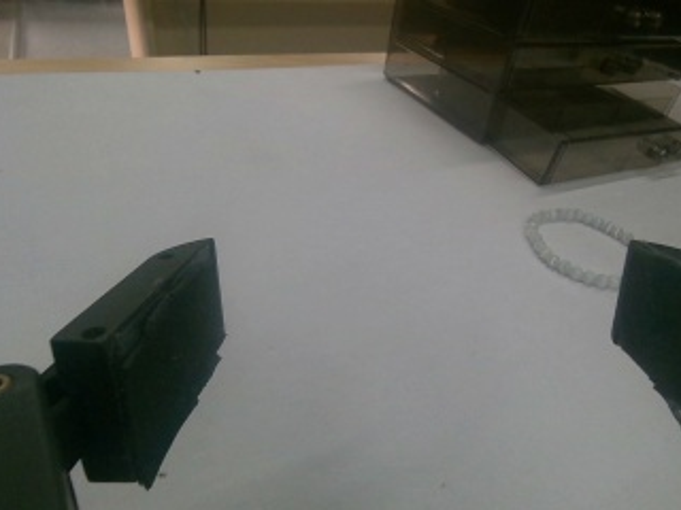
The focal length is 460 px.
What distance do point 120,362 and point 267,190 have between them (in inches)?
7.24

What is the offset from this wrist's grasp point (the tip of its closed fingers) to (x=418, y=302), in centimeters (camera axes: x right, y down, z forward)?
(1.5, 1.7, 7.6)

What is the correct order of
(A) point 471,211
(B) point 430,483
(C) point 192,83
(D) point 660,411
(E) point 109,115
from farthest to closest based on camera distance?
(C) point 192,83
(E) point 109,115
(A) point 471,211
(D) point 660,411
(B) point 430,483

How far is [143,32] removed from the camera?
4.730ft

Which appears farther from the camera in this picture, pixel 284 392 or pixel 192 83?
pixel 192 83

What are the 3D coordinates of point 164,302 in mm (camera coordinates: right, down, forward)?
(-28, 8, 75)

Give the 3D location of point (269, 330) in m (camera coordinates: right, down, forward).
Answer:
(-0.025, 0.027, 0.168)

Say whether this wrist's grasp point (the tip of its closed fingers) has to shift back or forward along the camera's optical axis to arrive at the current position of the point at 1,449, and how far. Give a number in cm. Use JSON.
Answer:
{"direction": "back", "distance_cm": 5.9}

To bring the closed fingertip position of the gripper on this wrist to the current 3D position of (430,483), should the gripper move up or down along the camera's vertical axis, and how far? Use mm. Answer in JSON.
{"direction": "down", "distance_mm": 63}

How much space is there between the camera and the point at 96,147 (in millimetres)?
259

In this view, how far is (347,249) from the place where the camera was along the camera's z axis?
21.0 cm

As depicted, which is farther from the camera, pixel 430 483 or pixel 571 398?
pixel 571 398

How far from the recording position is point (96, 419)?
66 mm

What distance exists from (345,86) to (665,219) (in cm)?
25.2

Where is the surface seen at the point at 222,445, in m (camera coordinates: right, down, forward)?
(-0.033, 0.054, 0.133)

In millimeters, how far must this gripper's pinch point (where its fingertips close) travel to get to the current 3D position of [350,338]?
66

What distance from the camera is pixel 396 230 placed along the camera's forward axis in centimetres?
22.6

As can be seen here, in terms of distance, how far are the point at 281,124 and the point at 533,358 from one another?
219 millimetres

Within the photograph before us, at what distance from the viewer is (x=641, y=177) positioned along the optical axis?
0.31 m

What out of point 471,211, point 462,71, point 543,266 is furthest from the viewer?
point 462,71

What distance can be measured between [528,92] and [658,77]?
150 millimetres

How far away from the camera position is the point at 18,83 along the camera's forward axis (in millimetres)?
315

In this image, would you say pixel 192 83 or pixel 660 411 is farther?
pixel 192 83

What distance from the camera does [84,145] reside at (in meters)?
0.26

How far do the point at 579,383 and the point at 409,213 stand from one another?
0.12 metres

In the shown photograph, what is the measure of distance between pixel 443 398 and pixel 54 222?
6.93 inches

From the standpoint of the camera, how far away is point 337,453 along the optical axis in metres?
0.13
